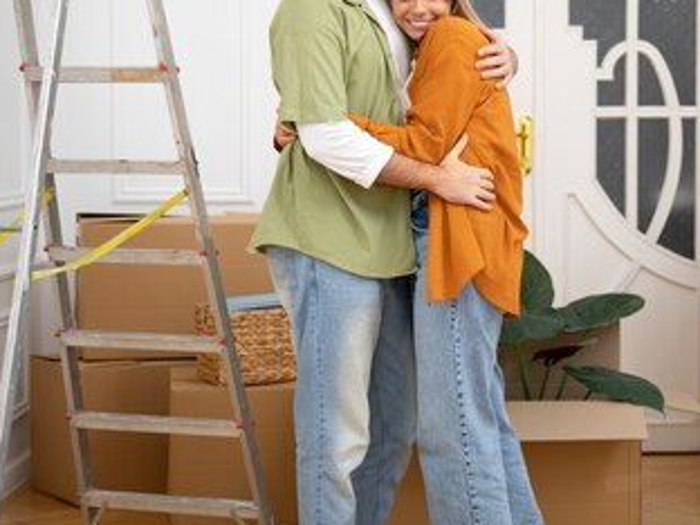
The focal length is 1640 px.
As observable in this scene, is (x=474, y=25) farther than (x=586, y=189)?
No

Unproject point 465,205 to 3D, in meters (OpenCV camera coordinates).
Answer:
(0.23, -0.11, 3.21)

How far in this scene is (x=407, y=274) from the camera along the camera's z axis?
332 centimetres

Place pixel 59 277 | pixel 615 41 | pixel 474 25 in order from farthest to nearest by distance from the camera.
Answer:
pixel 615 41, pixel 59 277, pixel 474 25

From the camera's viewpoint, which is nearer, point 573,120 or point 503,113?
point 503,113

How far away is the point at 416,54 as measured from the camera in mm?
3307

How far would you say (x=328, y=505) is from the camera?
331 cm

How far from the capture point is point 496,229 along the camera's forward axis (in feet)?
10.6

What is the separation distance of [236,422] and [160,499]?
28 centimetres

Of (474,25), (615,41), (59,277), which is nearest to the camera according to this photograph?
(474,25)

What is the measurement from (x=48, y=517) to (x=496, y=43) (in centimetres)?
201

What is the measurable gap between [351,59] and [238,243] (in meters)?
1.40

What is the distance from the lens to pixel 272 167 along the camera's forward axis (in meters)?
5.10

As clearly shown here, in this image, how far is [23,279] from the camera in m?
2.96

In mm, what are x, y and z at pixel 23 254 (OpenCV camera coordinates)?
(-581, -15, 2961)

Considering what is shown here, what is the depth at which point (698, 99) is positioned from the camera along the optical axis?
5106mm

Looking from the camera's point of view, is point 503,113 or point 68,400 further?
point 68,400

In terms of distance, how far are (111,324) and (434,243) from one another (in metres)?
1.55

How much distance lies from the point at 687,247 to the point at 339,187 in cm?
219

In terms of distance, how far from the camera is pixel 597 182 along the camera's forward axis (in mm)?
5140

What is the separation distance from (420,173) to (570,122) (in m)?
2.05

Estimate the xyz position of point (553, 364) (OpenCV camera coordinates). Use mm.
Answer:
(529, 266, 4275)

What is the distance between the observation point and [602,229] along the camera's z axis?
5136 mm
